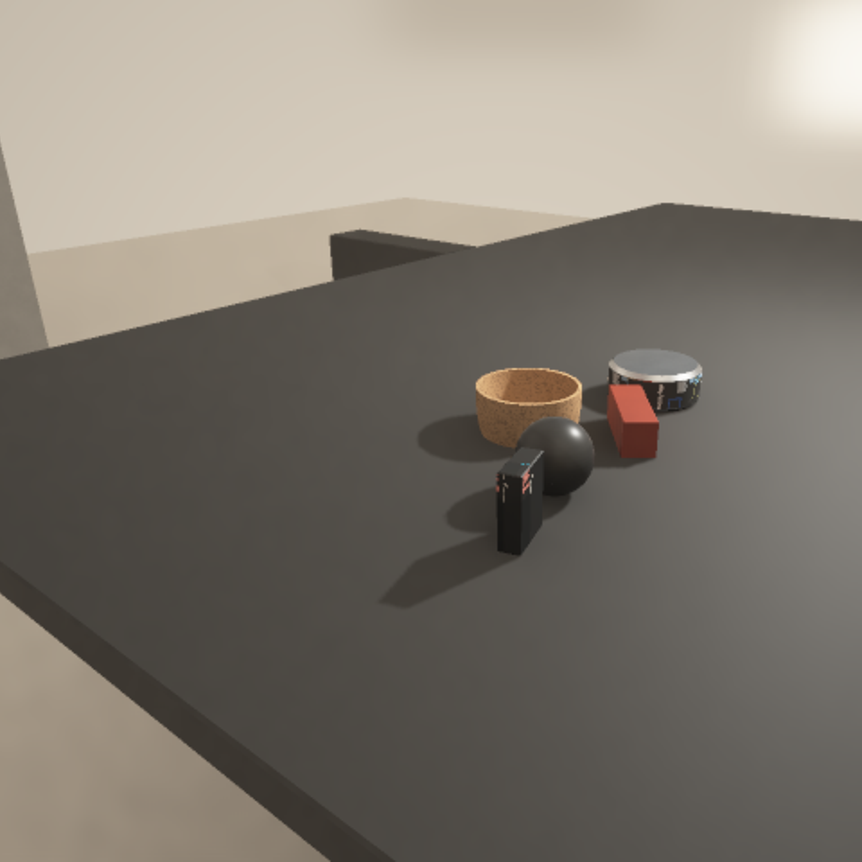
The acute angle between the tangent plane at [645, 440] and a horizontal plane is 90°.
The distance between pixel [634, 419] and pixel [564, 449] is 105 mm.
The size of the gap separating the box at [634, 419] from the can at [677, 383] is 13 mm.
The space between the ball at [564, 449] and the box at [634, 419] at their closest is 51 mm.
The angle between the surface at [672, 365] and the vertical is 90°.
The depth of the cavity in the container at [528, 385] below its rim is 37 mm.
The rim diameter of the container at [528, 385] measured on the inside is 83 mm.
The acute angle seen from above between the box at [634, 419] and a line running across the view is 86°.
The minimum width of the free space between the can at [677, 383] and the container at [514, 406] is 55 mm.
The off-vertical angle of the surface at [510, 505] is 0°.
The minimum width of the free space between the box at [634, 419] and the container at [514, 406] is 26 mm.
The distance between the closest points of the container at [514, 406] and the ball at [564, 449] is 42 mm.
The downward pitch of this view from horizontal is 24°.
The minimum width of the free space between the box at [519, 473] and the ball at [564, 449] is 21 mm.
